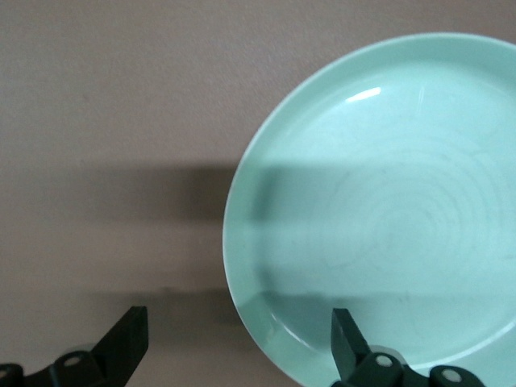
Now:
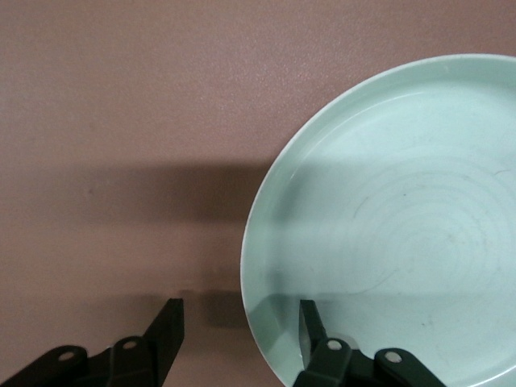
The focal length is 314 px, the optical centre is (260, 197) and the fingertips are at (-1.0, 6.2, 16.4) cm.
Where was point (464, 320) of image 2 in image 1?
[440, 296]
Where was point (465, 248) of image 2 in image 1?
[442, 226]
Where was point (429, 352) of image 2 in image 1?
[405, 328]
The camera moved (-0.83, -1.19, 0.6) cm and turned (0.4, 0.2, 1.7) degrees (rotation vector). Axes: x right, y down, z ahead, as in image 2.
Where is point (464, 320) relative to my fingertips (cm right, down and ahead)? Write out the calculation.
In image 1: (440, 296)
Lens distortion: small
Without the rotation = (440, 296) rotated by (-0.4, -0.2, -1.7) degrees = (442, 293)
Disparity in y = 293 - 320 = -27 px
Pixels from centre = 293 - 197 = 96 px
Depth = (focal length * move down - pixels from centre * move ahead) / disparity = (314 * (-1.19) - 96 * 0.6) / (-27) = (-373.66 - 57.6) / (-27) = -431.26 / (-27) = 16.0 cm
Right of the camera ≈ 10.6 cm
Down from the camera ≈ 6.4 cm
From the fingertips = (right, down, depth) - fingertips = (10.6, 6.4, 16.0) - (-1.0, 6.2, 16.4) = (11.6, 0.2, -0.4) cm
Would the fingertips close on that exact spot? no
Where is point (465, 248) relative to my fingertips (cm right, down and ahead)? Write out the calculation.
In image 1: (442, 226)
Lens distortion: small
Without the rotation = (442, 226) rotated by (-0.4, -0.2, -1.7) degrees = (441, 223)
Disparity in y = 223 - 248 = -25 px
Pixels from centre = 223 - 197 = 26 px
Depth = (focal length * move down - pixels from centre * move ahead) / disparity = (314 * (-1.19) - 26 * 0.6) / (-25) = (-373.66 - 15.6) / (-25) = -389.26 / (-25) = 15.6 cm
Right of the camera = (x - centre x) * depth / focal length = (465 - 260) * 15.6 / 314 = 10.2 cm
Down from the camera = (y - centre y) * depth / focal length = (248 - 197) * 15.6 / 314 = 2.5 cm
From the fingertips = (right, down, depth) - fingertips = (10.2, 2.5, 15.6) - (-1.0, 6.2, 16.4) = (11.2, -3.7, -0.8) cm
Would the fingertips close on that exact spot? no
